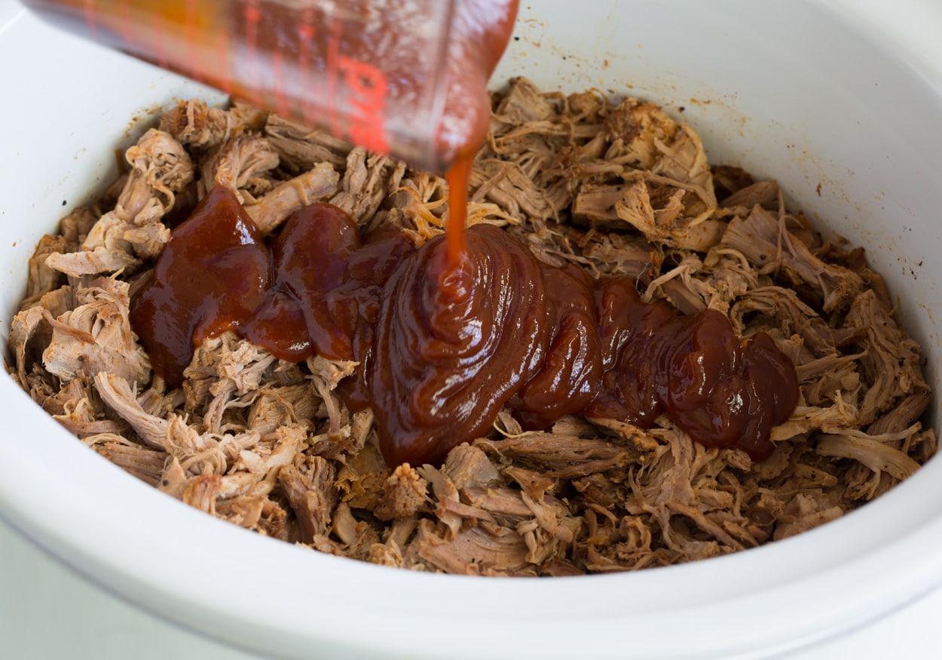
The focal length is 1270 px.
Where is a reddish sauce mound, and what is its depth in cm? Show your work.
Pixel: (456, 334)
Endpoints: (154, 272), (795, 395)
Size in the image = sqrt((795 - 154)^2 + (395 - 272)^2) = 653 px
Real size ≈ 19.0 cm
Depth = focal length * real size / size in the image = 1270 * 19.0 / 653 = 37.0 cm
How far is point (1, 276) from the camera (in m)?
0.372
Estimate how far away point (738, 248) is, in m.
0.410
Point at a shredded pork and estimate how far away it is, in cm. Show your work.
Pixel: (504, 474)
Endpoints: (16, 323), (919, 376)
Size in the image = sqrt((919 - 16)^2 + (376 - 323)^2) = 905 px
Real size ≈ 26.5 cm
Depth = focal length * real size / size in the image = 1270 * 26.5 / 905 = 37.2 cm
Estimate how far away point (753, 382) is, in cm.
37.0
